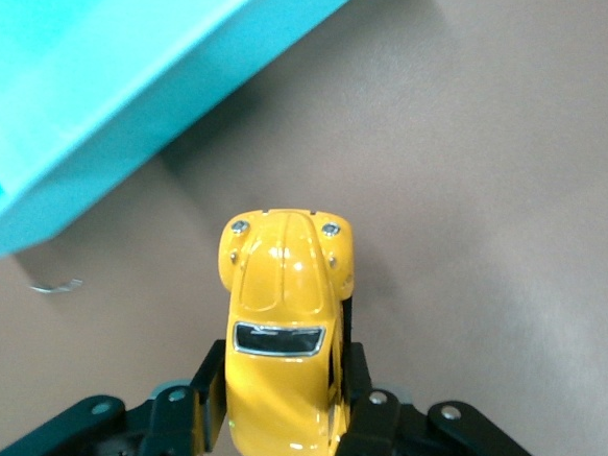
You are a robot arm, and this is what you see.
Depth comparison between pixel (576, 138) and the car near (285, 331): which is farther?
Pixel (576, 138).
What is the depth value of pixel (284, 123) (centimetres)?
25.1 cm.
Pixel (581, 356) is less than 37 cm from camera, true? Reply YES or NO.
YES.
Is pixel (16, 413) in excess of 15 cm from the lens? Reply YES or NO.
YES.
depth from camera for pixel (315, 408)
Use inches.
5.2 in.
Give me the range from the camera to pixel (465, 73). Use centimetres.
22.8 cm.
